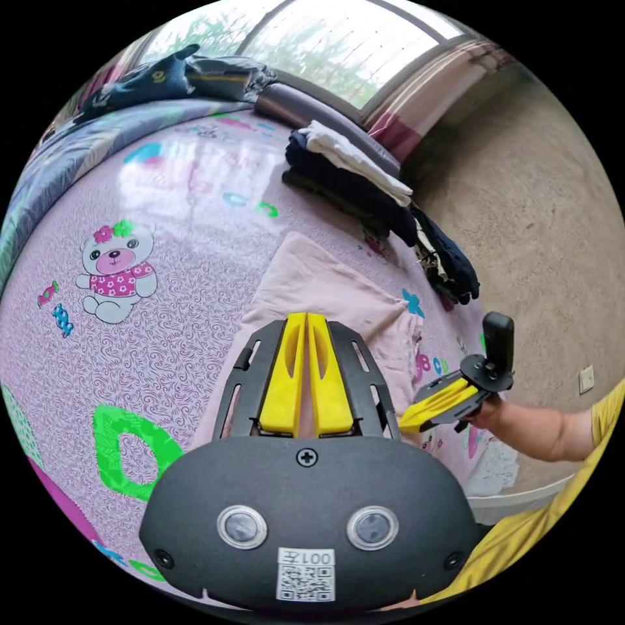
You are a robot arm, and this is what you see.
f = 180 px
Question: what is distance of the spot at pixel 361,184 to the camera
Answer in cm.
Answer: About 34.1 cm

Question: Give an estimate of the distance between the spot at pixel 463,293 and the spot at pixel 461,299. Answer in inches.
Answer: About 2.5 in

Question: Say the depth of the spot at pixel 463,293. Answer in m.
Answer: About 0.548 m

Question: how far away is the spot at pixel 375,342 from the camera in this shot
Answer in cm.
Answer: About 24.5 cm

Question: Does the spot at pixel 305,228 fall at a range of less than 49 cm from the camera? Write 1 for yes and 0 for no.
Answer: 1

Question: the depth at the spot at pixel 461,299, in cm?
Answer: About 59.8 cm

